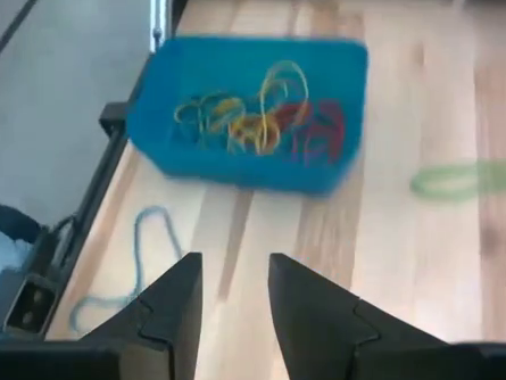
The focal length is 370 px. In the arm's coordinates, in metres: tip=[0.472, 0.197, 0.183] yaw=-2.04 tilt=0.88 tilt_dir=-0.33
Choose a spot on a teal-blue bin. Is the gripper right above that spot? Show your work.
Teal-blue bin: pixel (201, 65)
Spot straight below the gripper: (260, 350)
Gap right in the picture ~ -0.038 m
Gap up in the picture ~ 0.258 m
Picture right, in the arm's axes = (cos(yaw), sin(yaw)) = (cos(-2.04), sin(-2.04)) = (-0.452, -0.892)
Picture up, in the arm's axes = (-sin(yaw), cos(yaw)) = (0.892, -0.452)
Move = gap right * picture right + gap up * picture up = -0.038 * (-0.452, -0.892) + 0.258 * (0.892, -0.452) = (0.247, -0.083) m
Target = tip + move = (0.472, 0.197) + (0.247, -0.083) = (0.719, 0.114) m
Distance to move = sqrt(0.247**2 + (-0.083)**2) = 0.261 m
Lined up (within 0.02 m)? 0.261 >= 0.02, so no
